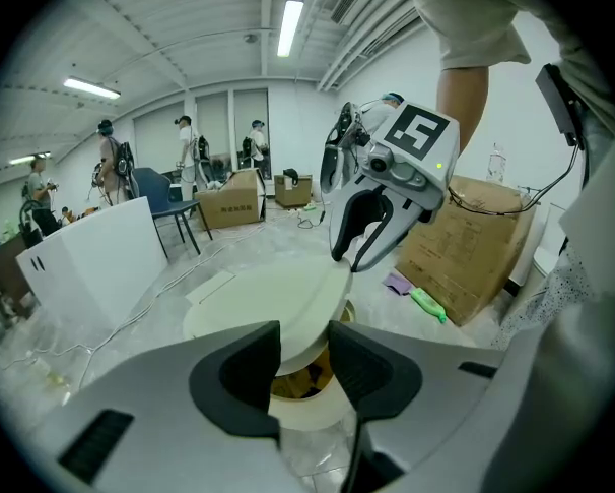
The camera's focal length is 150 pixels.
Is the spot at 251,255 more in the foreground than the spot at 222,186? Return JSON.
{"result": true}

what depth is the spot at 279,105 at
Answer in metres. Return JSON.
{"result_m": 2.7}

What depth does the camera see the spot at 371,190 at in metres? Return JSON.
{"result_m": 0.2}

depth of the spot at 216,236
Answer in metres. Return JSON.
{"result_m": 1.5}

